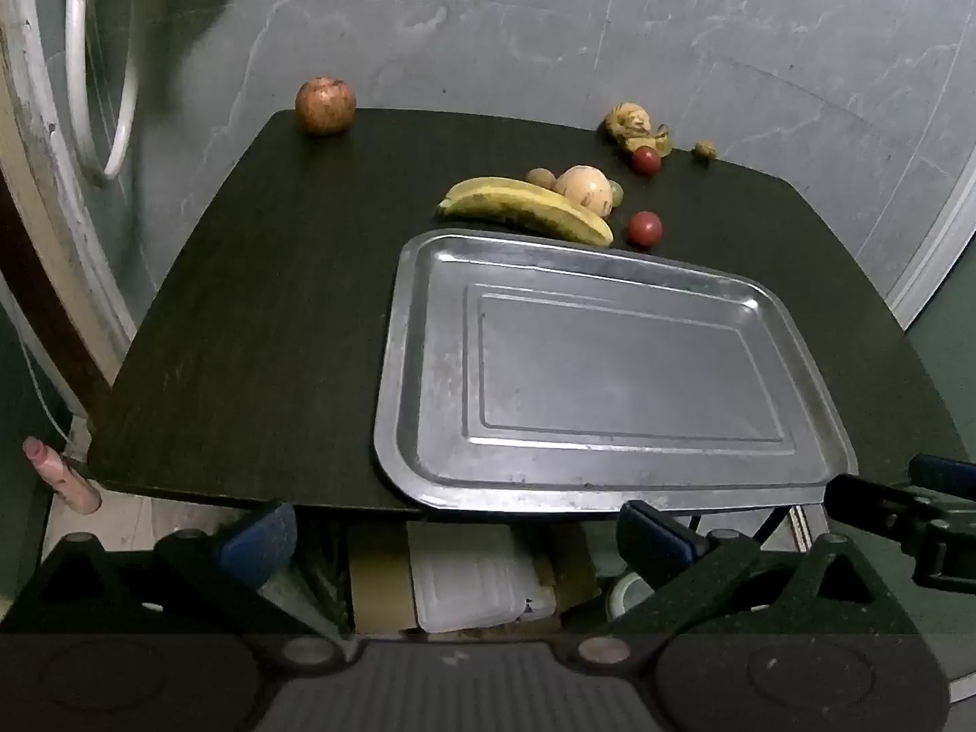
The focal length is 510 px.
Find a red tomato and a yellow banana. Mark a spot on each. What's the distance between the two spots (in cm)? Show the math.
Red tomato: pixel (646, 228), depth ≈ 42.9 cm
Yellow banana: pixel (506, 200), depth ≈ 40.9 cm
Gap in the image plane ≈ 13.1 cm
Depth gap = 42.9 − 40.9 = 2.0 cm
Straight-line distance = √(gap in the image plane² + depth gap²) = √(13.1² + 2.0²) = 13.3 cm
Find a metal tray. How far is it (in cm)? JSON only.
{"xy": [551, 375], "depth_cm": 33.6}
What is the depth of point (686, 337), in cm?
37.9
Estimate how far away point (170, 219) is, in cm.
66.6
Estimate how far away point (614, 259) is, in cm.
40.5
